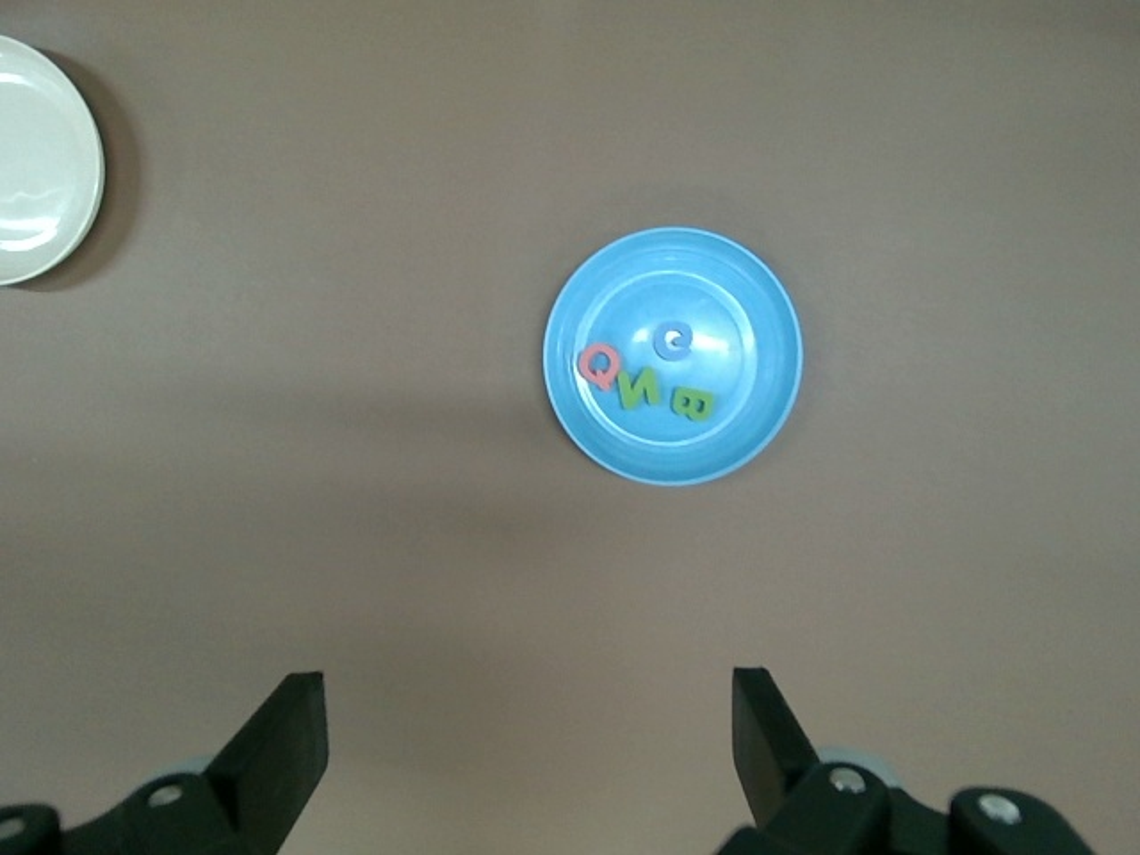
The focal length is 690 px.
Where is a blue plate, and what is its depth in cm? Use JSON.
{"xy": [670, 348], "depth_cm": 54.3}
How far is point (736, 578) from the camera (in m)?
0.56
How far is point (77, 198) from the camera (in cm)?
55.7
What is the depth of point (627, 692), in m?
0.58
